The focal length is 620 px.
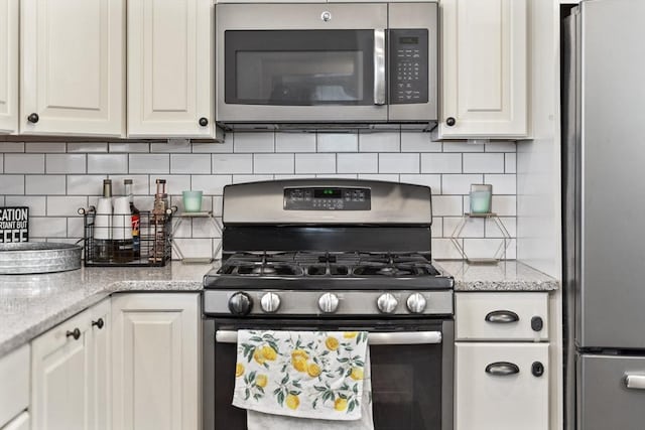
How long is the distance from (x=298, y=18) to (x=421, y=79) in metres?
0.52

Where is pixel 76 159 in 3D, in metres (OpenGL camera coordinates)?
(-1.05, 0.24, -2.63)

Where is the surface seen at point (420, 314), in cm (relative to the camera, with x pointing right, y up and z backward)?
(32, -33, -201)

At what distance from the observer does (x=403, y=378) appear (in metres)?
2.03

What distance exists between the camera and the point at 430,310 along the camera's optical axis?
6.62ft

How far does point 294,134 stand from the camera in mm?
2650

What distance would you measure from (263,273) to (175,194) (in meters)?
0.75

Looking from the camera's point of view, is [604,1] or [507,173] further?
[507,173]

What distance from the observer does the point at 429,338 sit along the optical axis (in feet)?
6.53

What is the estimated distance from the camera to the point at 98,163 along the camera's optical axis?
2.64 m

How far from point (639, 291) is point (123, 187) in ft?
6.60

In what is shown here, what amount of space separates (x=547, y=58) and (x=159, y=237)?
160 cm

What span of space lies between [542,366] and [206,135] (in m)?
1.46

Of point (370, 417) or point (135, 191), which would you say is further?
point (135, 191)

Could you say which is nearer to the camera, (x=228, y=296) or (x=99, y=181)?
(x=228, y=296)

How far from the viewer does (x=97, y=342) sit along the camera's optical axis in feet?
6.20

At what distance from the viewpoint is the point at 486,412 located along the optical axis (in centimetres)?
208

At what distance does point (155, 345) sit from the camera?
2.06 metres

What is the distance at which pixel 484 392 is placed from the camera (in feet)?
6.82

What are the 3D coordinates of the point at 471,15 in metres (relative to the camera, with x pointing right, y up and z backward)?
(0.56, 0.75, -2.32)

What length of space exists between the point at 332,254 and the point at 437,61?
34.0 inches
